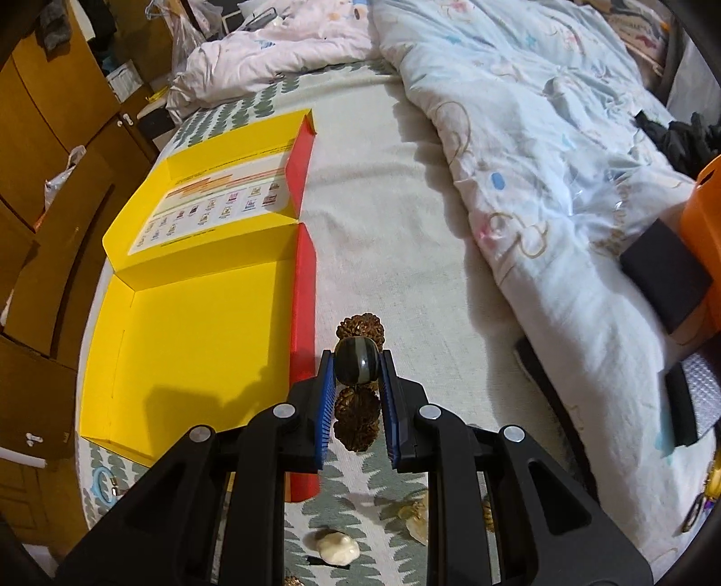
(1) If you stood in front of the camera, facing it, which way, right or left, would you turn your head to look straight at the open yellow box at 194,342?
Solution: Right
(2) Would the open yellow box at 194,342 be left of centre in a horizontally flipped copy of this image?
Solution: No
